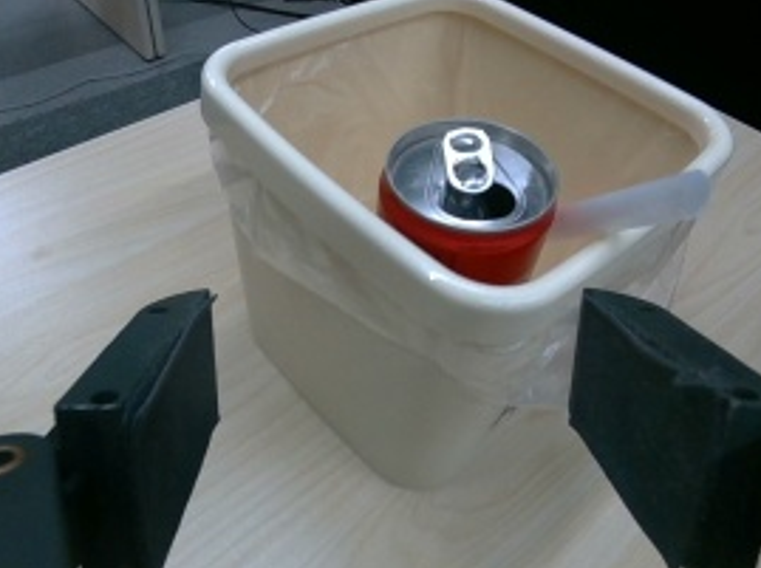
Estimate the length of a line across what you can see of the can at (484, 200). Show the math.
Physical size ≈ 5.3 cm
Edge pixels: (385, 161), (548, 226)
Size in the image = √((548 - 385)² + (226 - 161)²) = 175 px
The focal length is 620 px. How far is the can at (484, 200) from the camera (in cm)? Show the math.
Distance = focal length × physical size / size in the image = 620 × 5.3 / 175 = 18.8 cm
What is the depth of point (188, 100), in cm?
154.0
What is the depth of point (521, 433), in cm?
30.6
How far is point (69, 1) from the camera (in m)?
1.811
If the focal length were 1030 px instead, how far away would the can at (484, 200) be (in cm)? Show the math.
Distance = focal length × physical size / size in the image = 1030 × 5.3 / 175 = 31.2 cm
